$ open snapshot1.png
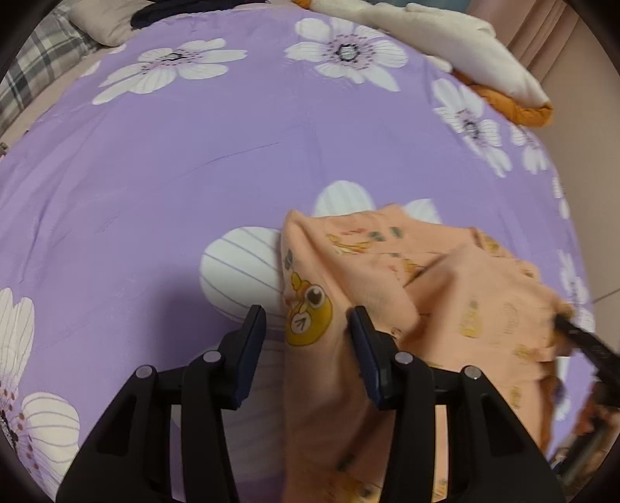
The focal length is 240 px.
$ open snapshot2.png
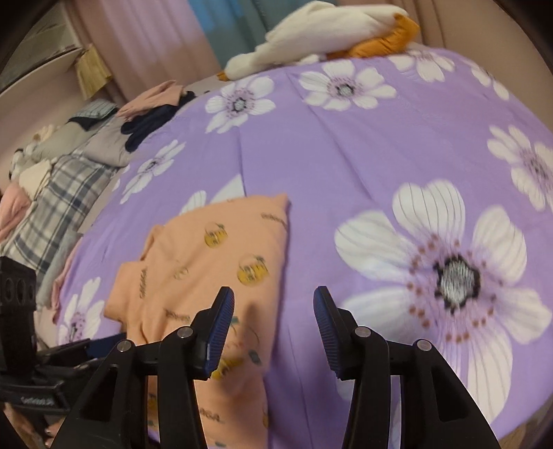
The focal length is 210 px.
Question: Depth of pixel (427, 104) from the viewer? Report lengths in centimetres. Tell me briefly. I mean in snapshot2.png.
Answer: 30.4 centimetres.

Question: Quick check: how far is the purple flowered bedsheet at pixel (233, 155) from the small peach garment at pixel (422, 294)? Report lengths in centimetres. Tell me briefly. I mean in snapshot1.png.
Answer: About 17.1 centimetres apart.

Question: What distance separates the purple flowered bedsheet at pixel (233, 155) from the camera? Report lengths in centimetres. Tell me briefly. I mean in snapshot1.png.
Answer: The purple flowered bedsheet at pixel (233, 155) sits about 16.8 centimetres away.

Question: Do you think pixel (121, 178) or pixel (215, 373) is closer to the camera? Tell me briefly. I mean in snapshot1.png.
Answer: Pixel (215, 373) is nearer the lens.

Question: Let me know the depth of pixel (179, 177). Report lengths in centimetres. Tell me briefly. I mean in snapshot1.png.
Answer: 14.7 centimetres or so.

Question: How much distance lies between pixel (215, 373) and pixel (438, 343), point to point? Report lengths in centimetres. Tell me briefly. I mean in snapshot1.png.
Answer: Around 10.7 centimetres, point to point.

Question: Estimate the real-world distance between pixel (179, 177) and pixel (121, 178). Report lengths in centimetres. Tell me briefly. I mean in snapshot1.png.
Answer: About 5.3 centimetres, straight-line.

